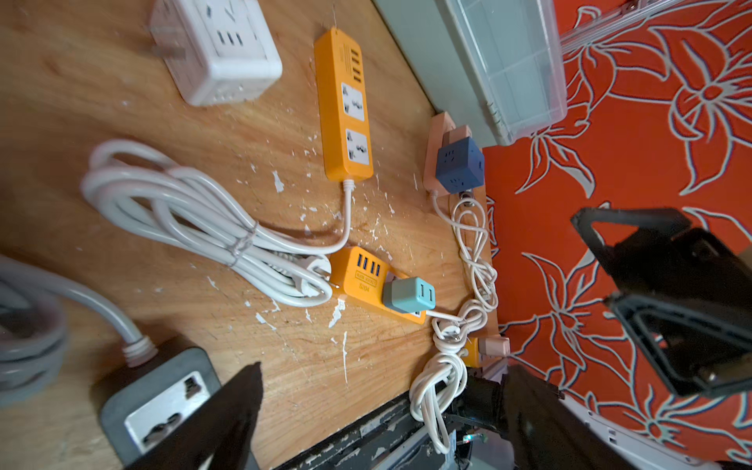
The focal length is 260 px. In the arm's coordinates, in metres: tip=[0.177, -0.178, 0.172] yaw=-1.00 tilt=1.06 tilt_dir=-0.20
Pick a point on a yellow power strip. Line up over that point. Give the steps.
Yellow power strip: at (346, 132)
Going straight down, the gripper lands at: (210, 332)
Gap right in the image ≈ 0.099 m
Gap up in the image ≈ 0.184 m
Image right, in the arm's axes = (cos(yaw), sin(yaw)) = (cos(-1.00), sin(-1.00)) = (0.540, -0.841)
Image up, in the arm's axes = (-sin(yaw), cos(yaw)) = (0.841, 0.540)
Move = gap right * image right + gap up * image up = 0.099 * (0.540, -0.841) + 0.184 * (0.841, 0.540) = (0.208, 0.016) m
Target = tip + move = (0.177, -0.178) + (0.208, 0.016) = (0.385, -0.162) m
Length of the move = sqrt(0.208^2 + 0.016^2) = 0.209 m
Lined up to begin with (within 0.02 m)? 0.209 >= 0.02, so no
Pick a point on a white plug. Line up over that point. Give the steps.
White plug: at (228, 65)
Going straight down, the gripper lands at: (210, 332)
Gap right in the image ≈ -0.028 m (measured parallel to the ground, though from here the point appears right of the landing spot)
Gap up in the image ≈ 0.162 m
Image right, in the arm's axes = (cos(yaw), sin(yaw)) = (cos(-1.00), sin(-1.00)) = (0.540, -0.841)
Image up, in the arm's axes = (-sin(yaw), cos(yaw)) = (0.841, 0.540)
Move = gap right * image right + gap up * image up = -0.028 * (0.540, -0.841) + 0.162 * (0.841, 0.540) = (0.121, 0.111) m
Target = tip + move = (0.177, -0.178) + (0.121, 0.111) = (0.298, -0.067) m
Length of the move = sqrt(0.121^2 + 0.111^2) = 0.164 m
Lined up to begin with (within 0.02 m)? 0.164 >= 0.02, so no
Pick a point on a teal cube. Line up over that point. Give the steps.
Teal cube: at (413, 294)
Going straight down, the gripper lands at: (210, 332)
Gap right in the image ≈ 0.158 m
Gap up in the image ≈ 0.024 m
Image right, in the arm's axes = (cos(yaw), sin(yaw)) = (cos(-1.00), sin(-1.00)) = (0.540, -0.841)
Image up, in the arm's axes = (-sin(yaw), cos(yaw)) = (0.841, 0.540)
Move = gap right * image right + gap up * image up = 0.158 * (0.540, -0.841) + 0.024 * (0.841, 0.540) = (0.106, -0.120) m
Target = tip + move = (0.177, -0.178) + (0.106, -0.120) = (0.283, -0.298) m
Length of the move = sqrt(0.106^2 + (-0.120)^2) = 0.160 m
Lined up to begin with (within 0.02 m)? 0.160 >= 0.02, so no
